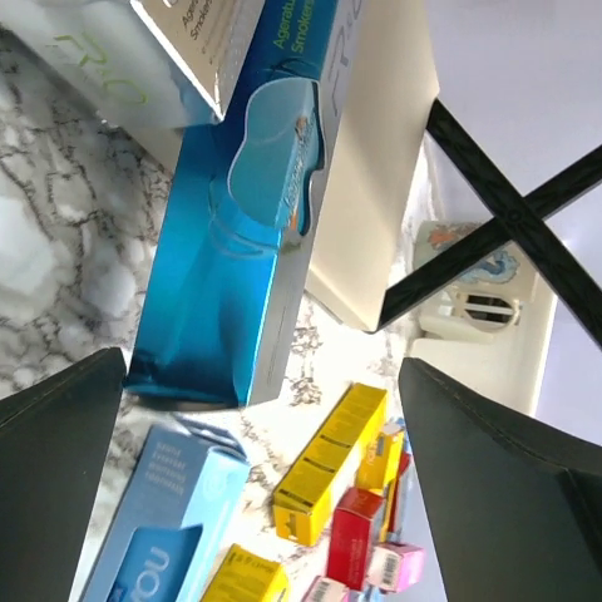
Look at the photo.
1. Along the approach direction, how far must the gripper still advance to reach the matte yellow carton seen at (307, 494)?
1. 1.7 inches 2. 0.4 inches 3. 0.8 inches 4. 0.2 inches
1
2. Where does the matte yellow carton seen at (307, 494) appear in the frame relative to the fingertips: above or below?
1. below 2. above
1
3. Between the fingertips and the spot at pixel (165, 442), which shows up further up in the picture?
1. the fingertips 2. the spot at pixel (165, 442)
1
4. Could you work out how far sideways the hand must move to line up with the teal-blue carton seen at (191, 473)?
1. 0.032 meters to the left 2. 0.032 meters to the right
1
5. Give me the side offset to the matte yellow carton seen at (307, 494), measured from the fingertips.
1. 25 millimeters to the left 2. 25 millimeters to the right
2
